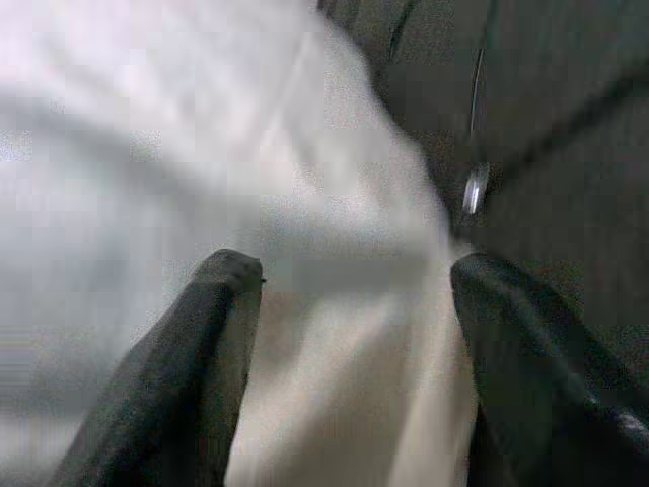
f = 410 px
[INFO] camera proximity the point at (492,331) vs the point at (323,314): The point at (492,331).
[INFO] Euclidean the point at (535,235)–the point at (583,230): 0.02 metres.
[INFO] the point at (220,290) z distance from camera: 0.07 metres.
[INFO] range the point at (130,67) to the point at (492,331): 0.16 metres.
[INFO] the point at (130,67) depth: 0.16 metres.
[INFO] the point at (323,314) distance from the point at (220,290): 0.07 metres.
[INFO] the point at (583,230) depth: 0.16 metres.
